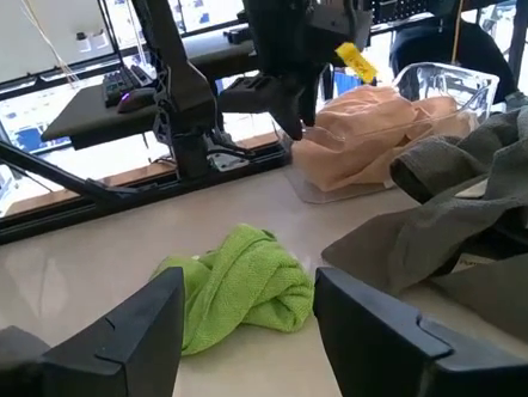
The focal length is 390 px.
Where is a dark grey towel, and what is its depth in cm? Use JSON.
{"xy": [527, 291], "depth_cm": 26.8}
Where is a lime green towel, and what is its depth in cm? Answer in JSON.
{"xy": [249, 285], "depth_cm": 33.2}
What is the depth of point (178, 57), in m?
0.524
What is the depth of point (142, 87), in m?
1.006
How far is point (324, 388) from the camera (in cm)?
28.0
